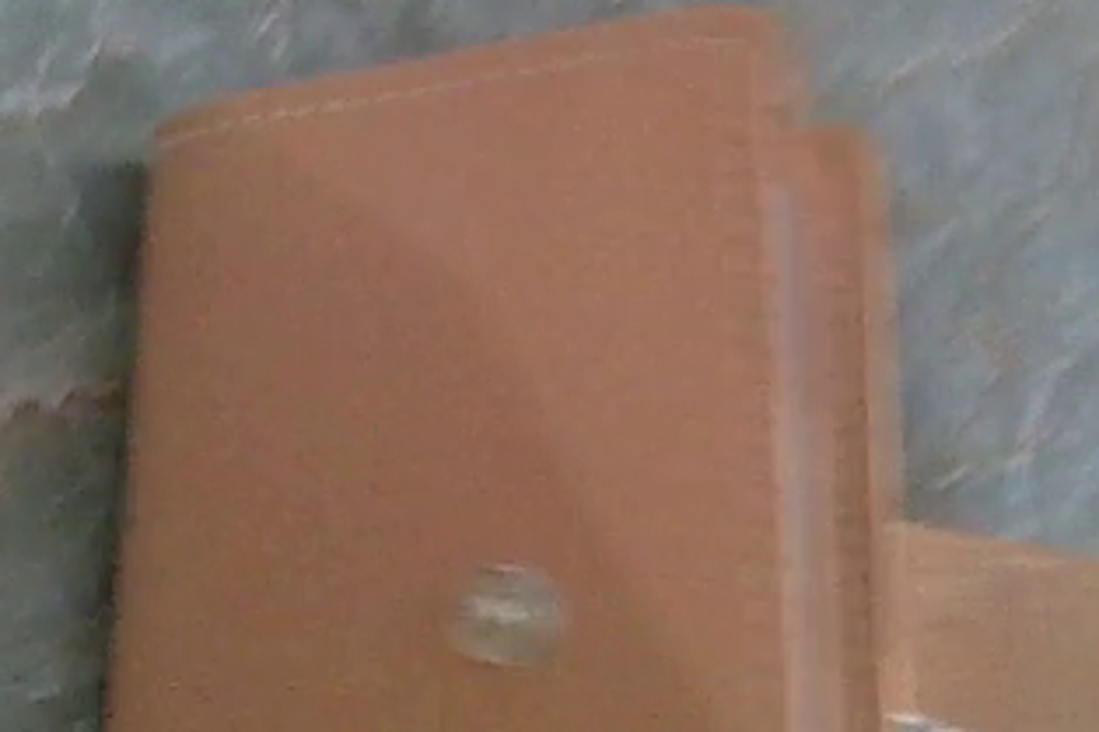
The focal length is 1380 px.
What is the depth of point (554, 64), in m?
0.126
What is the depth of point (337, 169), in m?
0.134
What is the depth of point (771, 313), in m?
0.115
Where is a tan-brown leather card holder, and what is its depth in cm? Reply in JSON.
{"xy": [495, 709], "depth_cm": 12.0}
